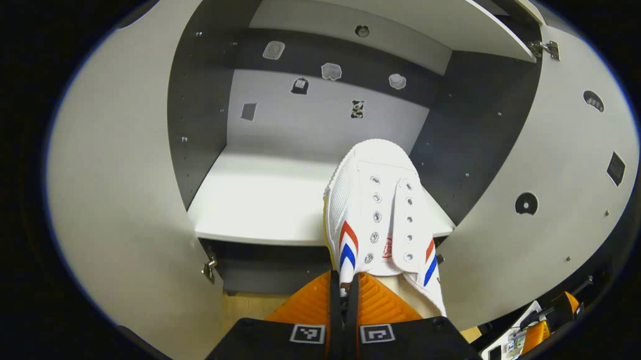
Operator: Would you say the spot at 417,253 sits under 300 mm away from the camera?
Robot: yes
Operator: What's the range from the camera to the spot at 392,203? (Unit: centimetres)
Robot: 14.3
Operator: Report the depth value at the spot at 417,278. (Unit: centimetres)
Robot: 11.9
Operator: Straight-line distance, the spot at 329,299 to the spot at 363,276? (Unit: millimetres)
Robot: 35
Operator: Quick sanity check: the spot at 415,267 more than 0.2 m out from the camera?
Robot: no
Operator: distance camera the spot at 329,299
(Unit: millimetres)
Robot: 89
